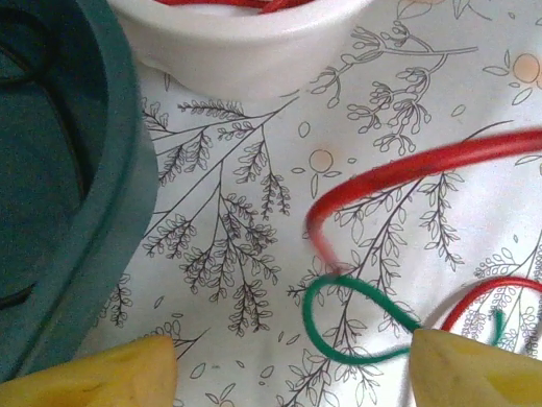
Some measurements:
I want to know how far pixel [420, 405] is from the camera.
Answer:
8.7 centimetres.
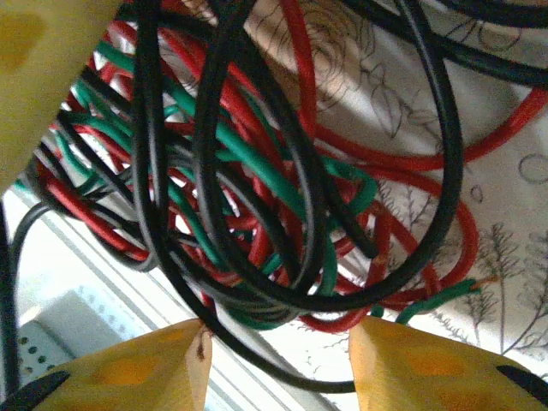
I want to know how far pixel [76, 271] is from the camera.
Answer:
24.5 centimetres.
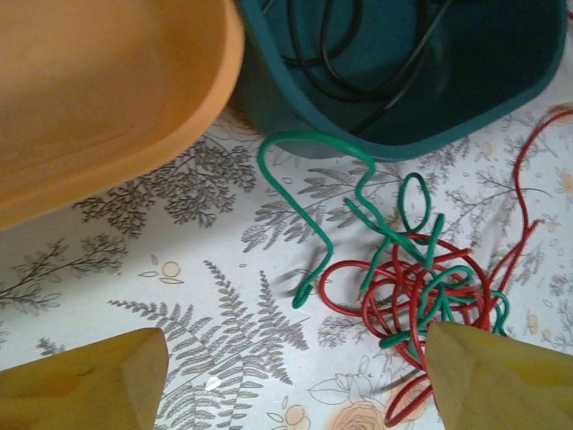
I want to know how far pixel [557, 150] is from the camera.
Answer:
27.2 centimetres.
